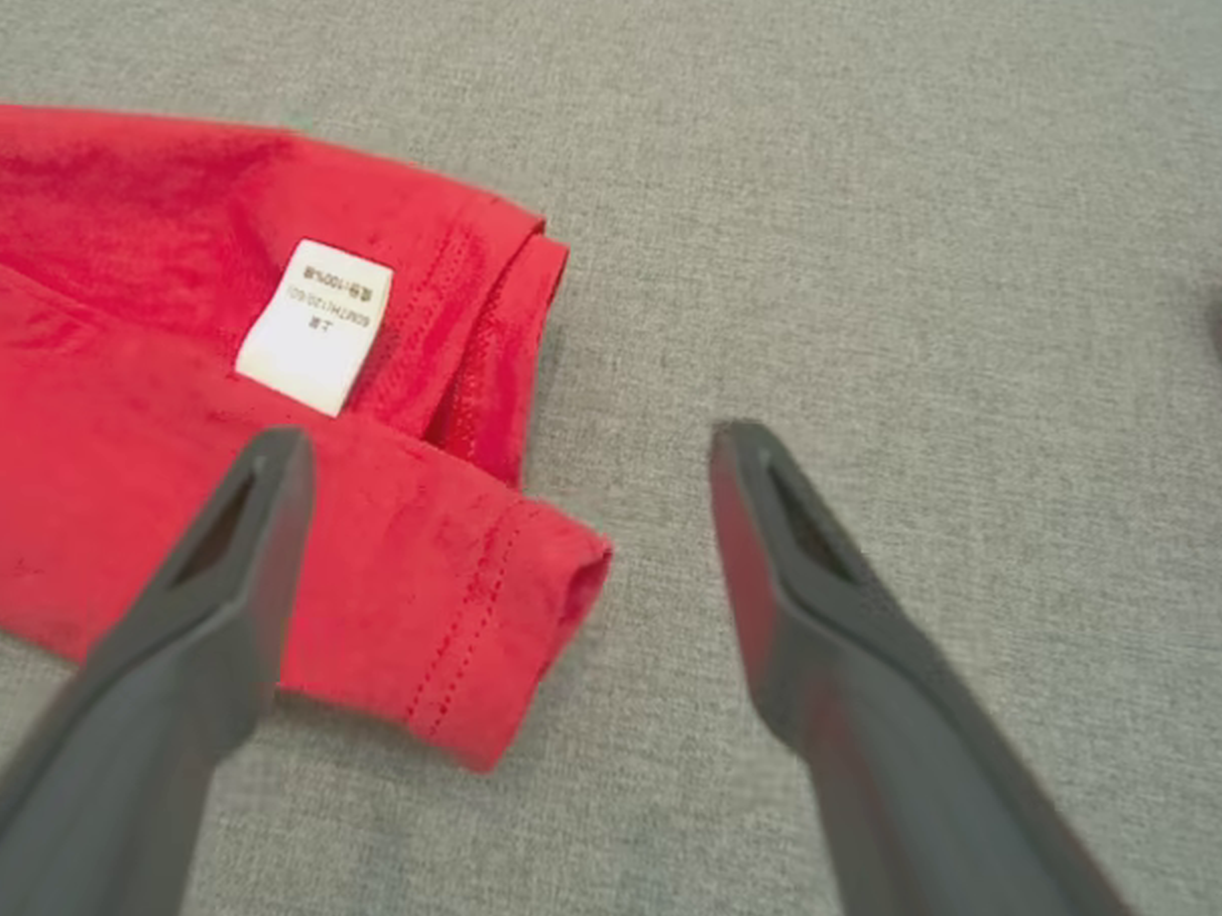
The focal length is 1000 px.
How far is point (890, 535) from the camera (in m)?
0.23
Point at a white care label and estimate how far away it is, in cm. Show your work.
Pixel: (307, 341)
Endpoints: (283, 393), (352, 254)
Size in the image = √((352 − 283)² + (393 − 254)²) = 155 px
True size ≈ 3.2 cm
Distance from the camera = focal length × true size / size in the image = 1000 × 3.2 / 155 = 20.6 cm
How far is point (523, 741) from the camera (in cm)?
20.5
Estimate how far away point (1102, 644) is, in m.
0.22
